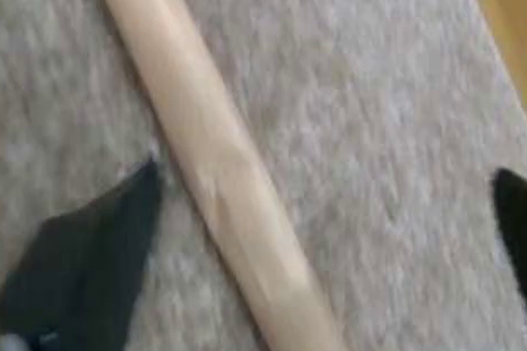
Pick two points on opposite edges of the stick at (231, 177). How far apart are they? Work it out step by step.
Physical size ≈ 1.8 cm
Edges: (191, 197), (262, 163)
Size in pixels = √((262 − 191)² + (197 − 163)²) = 79 px
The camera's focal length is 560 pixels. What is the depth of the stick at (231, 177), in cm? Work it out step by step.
Distance from the camera = focal length × physical size / size in pixels = 560 × 1.8 / 79 = 12.8 cm
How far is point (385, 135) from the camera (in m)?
0.213
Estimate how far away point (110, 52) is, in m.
0.136
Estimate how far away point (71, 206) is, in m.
0.118
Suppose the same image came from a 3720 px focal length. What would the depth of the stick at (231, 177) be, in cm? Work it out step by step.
Distance from the camera = focal length × physical size / size in pixels = 3720 × 1.8 / 79 = 84.8 cm
